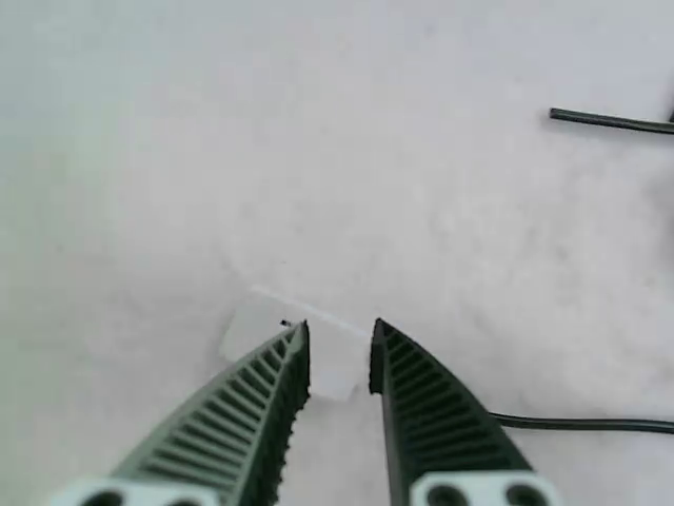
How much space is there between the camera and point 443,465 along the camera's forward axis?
82 millimetres

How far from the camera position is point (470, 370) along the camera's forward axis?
0.170 meters

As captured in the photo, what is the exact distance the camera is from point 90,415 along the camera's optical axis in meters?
0.172

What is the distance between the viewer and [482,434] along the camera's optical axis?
0.288ft

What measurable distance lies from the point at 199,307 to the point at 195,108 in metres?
0.073

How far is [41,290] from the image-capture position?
177mm

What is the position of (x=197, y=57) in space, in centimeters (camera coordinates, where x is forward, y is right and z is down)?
(17.6, -4.7, -7.0)

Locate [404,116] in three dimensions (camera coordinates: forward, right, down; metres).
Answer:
(0.172, 0.028, -0.047)

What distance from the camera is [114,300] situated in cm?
17.6

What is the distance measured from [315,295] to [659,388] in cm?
12.6

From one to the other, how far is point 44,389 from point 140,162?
0.292 ft

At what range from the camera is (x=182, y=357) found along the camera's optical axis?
17.3cm

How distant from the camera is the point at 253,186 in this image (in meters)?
0.175

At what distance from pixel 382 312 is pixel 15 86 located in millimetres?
160

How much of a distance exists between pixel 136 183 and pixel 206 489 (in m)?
0.132

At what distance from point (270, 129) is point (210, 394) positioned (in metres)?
0.107

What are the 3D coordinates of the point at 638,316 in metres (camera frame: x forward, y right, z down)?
(0.170, 0.110, 0.024)

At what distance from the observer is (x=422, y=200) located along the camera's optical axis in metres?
0.171
